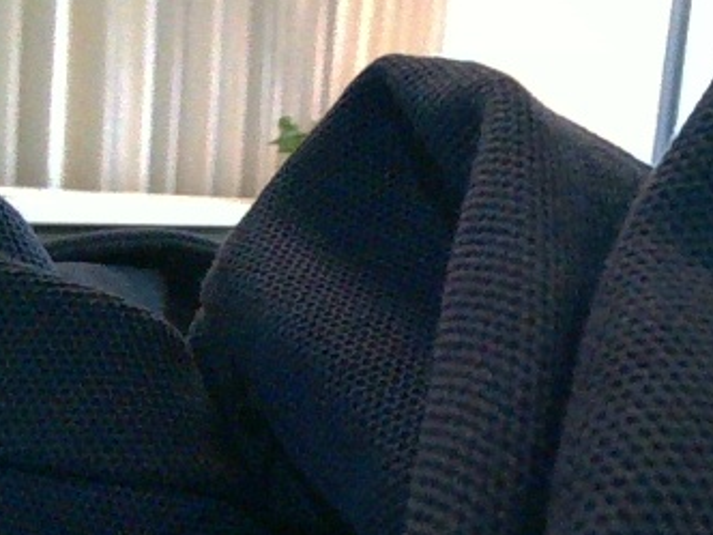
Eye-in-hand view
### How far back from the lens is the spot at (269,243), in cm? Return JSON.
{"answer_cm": 8.6}

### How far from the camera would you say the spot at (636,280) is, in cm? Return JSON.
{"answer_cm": 6.2}

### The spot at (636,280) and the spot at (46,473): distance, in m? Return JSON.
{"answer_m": 0.056}

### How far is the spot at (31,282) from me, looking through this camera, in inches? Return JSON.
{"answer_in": 3.3}

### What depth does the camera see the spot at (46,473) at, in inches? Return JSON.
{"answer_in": 3.2}

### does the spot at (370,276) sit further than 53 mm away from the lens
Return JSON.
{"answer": true}

